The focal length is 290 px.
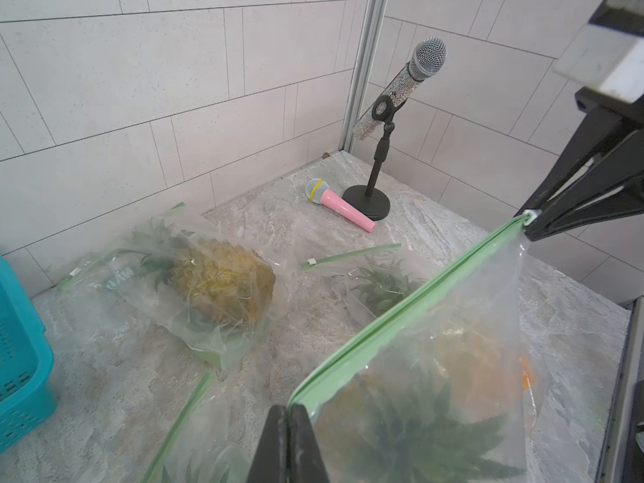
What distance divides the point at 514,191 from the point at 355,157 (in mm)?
384

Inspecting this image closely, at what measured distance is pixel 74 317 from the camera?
1.254 ft

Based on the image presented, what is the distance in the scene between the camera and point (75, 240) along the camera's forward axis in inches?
17.28

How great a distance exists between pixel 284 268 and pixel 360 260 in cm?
15.1

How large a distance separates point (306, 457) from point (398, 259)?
1.767ft

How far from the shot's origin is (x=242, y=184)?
2.178ft

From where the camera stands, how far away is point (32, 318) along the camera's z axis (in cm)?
28.3

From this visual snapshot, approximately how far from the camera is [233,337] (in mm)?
340

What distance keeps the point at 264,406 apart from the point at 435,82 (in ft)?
2.326

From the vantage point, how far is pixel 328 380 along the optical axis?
10.6 cm

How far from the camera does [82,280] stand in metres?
0.417

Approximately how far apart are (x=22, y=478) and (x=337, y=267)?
18.98 inches

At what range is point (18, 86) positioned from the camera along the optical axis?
312mm

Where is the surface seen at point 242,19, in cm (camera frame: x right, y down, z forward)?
(-13.5, -34.8, 48.0)

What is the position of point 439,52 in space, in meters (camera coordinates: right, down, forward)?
(0.174, -0.266, 0.465)

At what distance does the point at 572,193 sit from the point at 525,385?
0.336 metres

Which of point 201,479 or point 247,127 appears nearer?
point 201,479

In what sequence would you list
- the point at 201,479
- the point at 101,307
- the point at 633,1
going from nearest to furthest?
the point at 633,1 < the point at 201,479 < the point at 101,307

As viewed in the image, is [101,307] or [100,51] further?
[101,307]

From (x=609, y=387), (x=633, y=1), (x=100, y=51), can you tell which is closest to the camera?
(x=633, y=1)

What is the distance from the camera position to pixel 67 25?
1.055ft

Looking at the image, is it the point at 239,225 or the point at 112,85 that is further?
the point at 239,225

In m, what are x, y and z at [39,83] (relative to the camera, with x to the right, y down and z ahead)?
(-0.351, -0.184, 0.325)
